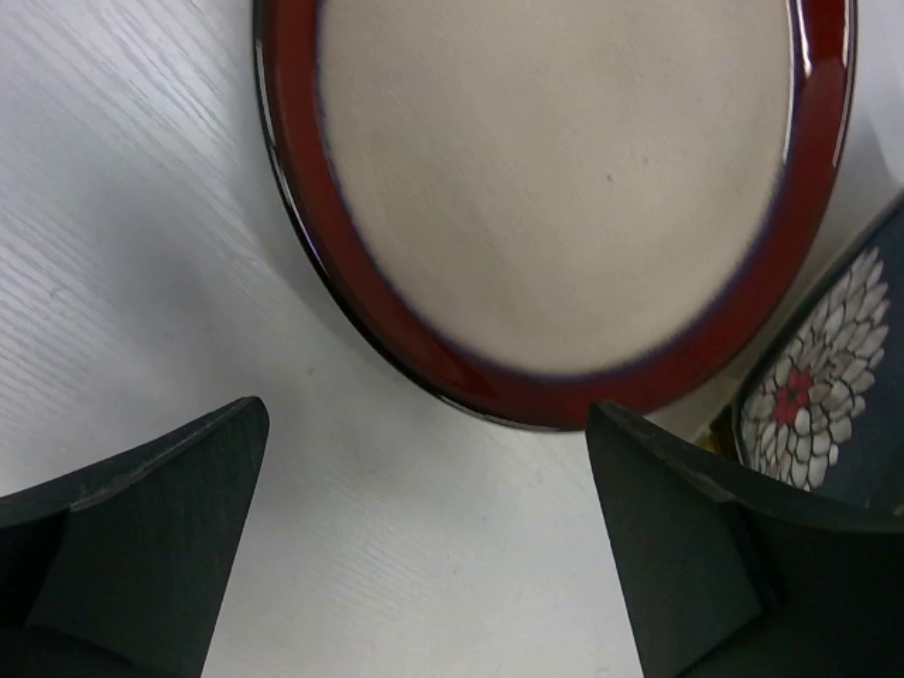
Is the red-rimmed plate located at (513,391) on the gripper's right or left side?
Right.

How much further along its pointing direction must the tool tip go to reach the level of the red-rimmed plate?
About 17 millimetres.

